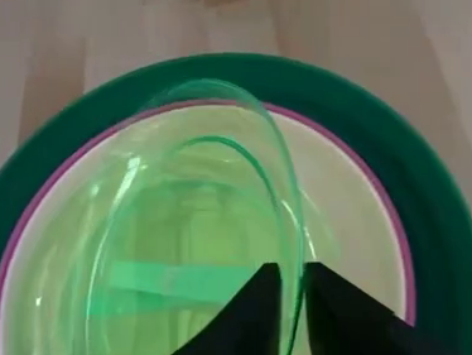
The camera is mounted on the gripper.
Would the lime green plate @ <148, 291> get closer to the centre if the camera's view shifted right? -> no
To get the lime green plate @ <148, 291> centred in the shot as soon as possible, should the camera turn left or right? -> left
